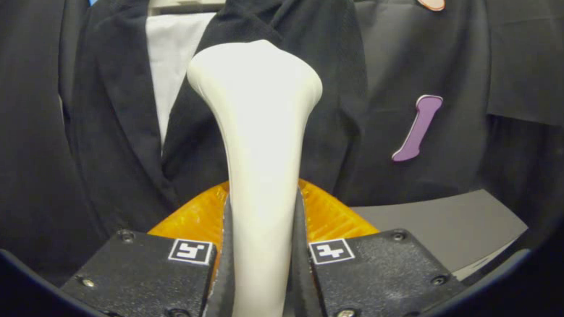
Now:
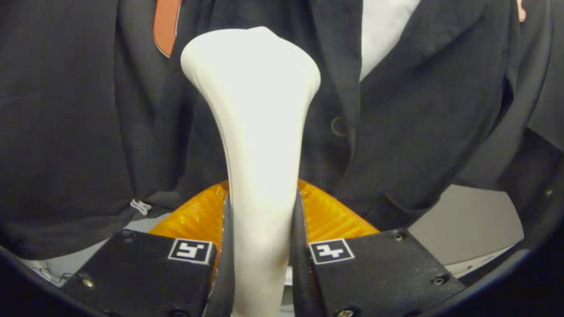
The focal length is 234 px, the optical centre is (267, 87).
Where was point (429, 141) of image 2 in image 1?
hidden
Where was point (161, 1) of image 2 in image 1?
hidden
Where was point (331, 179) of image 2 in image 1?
hidden
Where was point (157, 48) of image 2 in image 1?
hidden
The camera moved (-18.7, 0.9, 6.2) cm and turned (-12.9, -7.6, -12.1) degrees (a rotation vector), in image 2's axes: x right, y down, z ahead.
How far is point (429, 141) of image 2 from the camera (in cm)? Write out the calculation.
Same point in image 1: hidden, so can't triangulate
Depth by eye ≈ 19.6 cm
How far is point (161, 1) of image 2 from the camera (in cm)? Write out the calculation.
Same point in image 1: hidden, so can't triangulate
Depth by eye ≈ 75.4 cm
